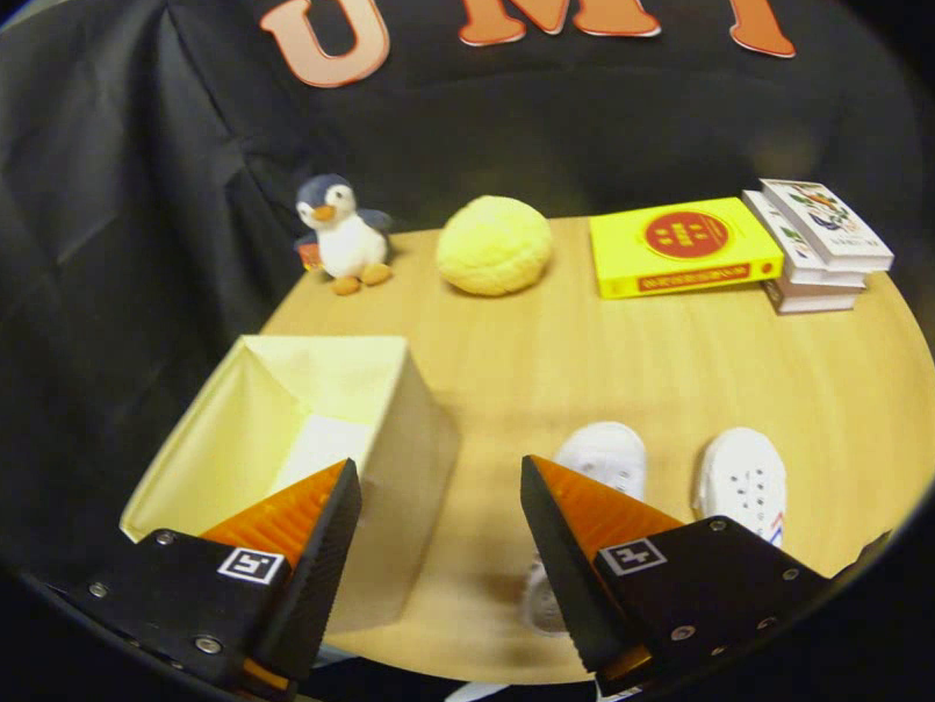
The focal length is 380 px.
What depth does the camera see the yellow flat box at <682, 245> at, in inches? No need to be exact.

The yellow flat box at <682, 245> sits about 16 inches away.

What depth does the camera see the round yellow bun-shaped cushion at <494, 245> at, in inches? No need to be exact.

The round yellow bun-shaped cushion at <494, 245> sits about 19 inches away.

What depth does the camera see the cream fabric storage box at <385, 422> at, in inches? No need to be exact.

The cream fabric storage box at <385, 422> sits about 9 inches away.

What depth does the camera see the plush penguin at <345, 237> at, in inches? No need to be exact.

The plush penguin at <345, 237> sits about 24 inches away.

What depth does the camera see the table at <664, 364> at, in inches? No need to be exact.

The table at <664, 364> sits about 14 inches away.

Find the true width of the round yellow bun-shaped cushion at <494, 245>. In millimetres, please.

I'd say 156 millimetres.

